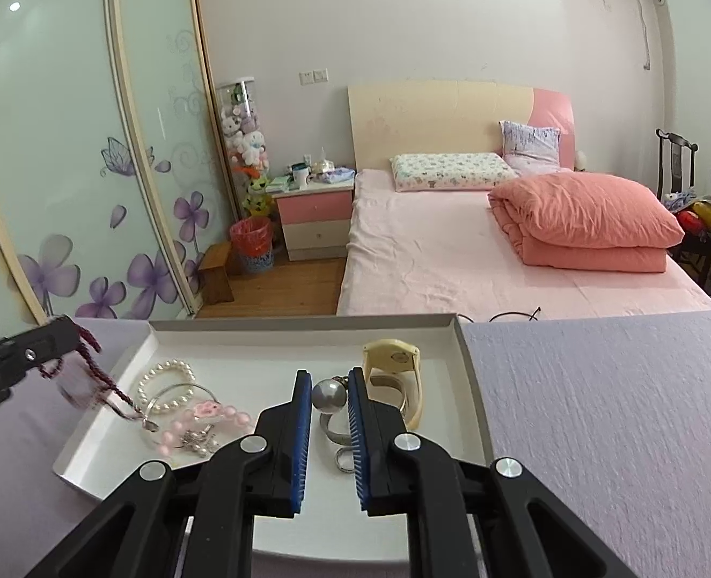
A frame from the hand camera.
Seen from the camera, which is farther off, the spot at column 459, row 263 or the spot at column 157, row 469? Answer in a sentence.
In terms of distance to the camera, between the spot at column 459, row 263 and the spot at column 157, row 469 the larger belongs to the spot at column 459, row 263.
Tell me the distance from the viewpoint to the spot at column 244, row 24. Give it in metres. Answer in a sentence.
The distance from the camera to the spot at column 244, row 24 comes out to 1.52 m.
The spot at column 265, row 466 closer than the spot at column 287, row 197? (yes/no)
Yes
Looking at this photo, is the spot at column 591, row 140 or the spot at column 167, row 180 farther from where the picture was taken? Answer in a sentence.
From the camera's viewpoint, the farther of the spot at column 591, row 140 and the spot at column 167, row 180 is the spot at column 591, row 140.
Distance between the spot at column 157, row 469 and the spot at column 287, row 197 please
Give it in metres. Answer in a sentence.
Between the spot at column 157, row 469 and the spot at column 287, row 197, the distance is 1.89 m.
